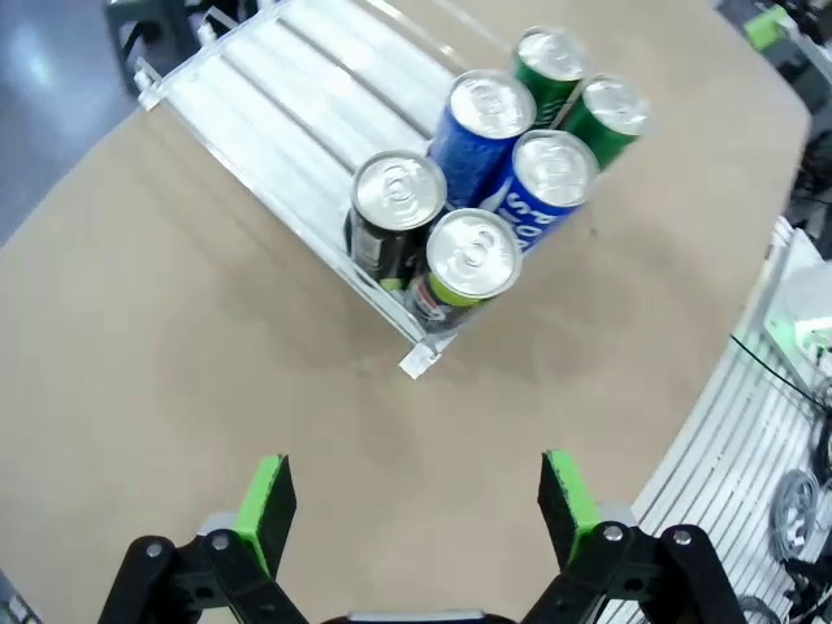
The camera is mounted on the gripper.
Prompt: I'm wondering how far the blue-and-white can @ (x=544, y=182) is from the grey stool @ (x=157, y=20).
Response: It's about 140.2 cm.

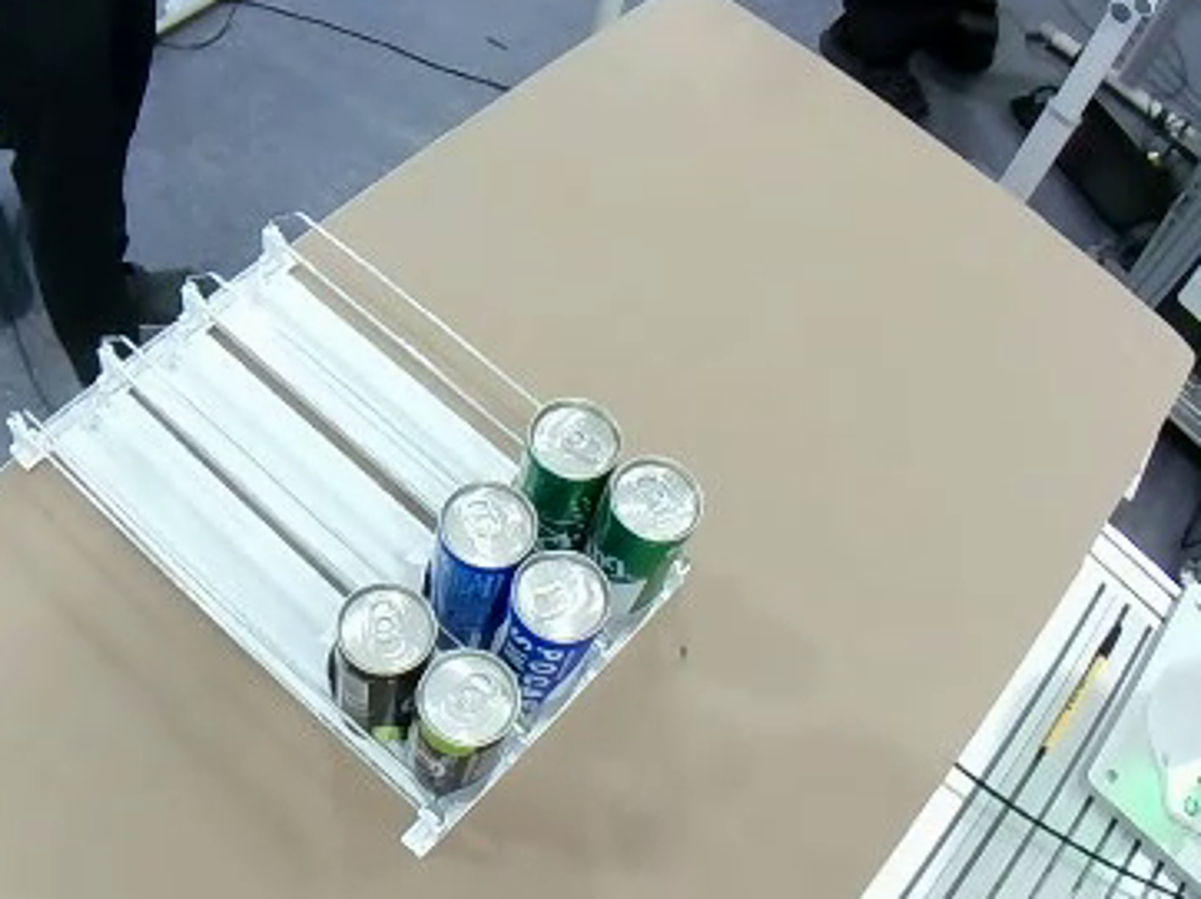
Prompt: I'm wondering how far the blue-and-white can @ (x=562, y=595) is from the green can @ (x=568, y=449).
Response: It's about 8.7 cm.

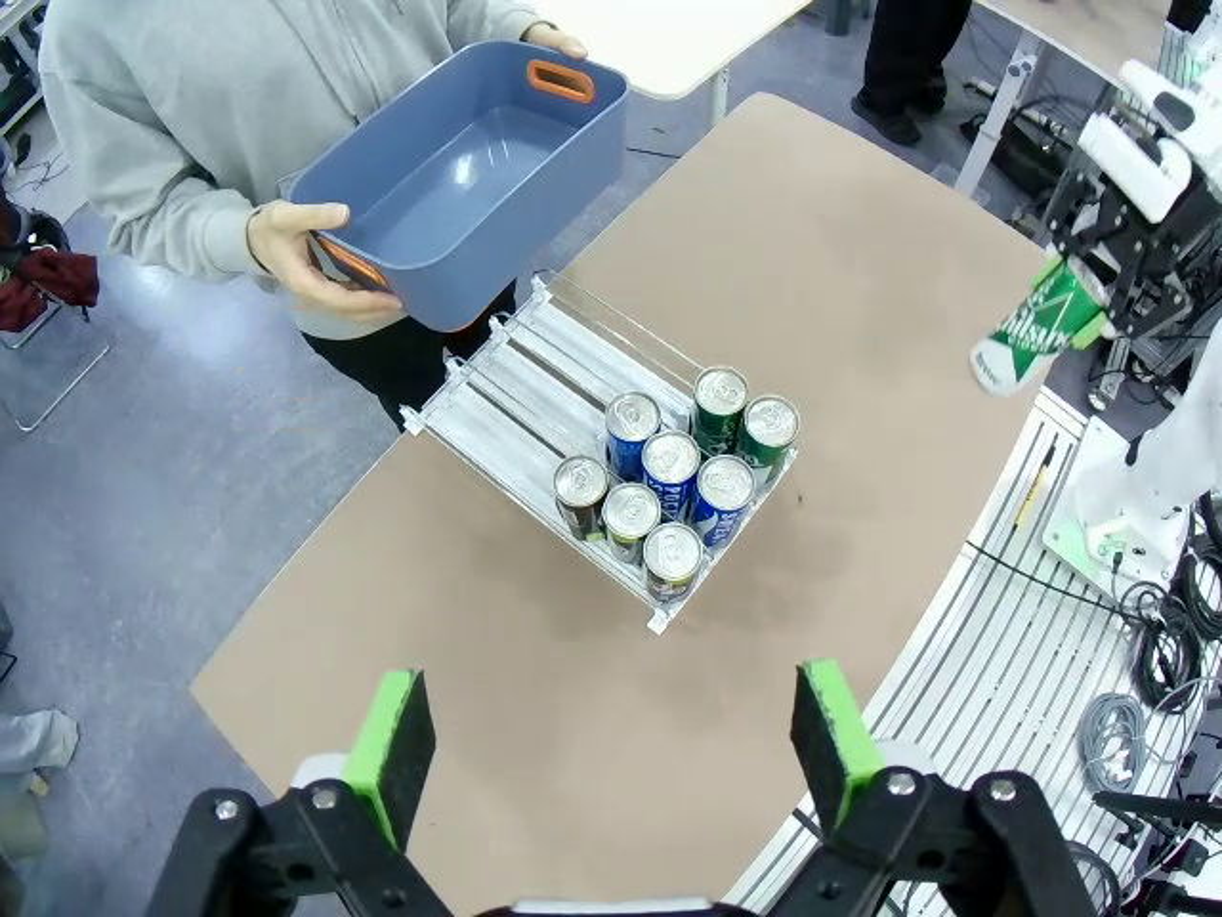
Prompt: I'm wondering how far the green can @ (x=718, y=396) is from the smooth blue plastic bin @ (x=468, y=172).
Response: It's about 34.4 cm.

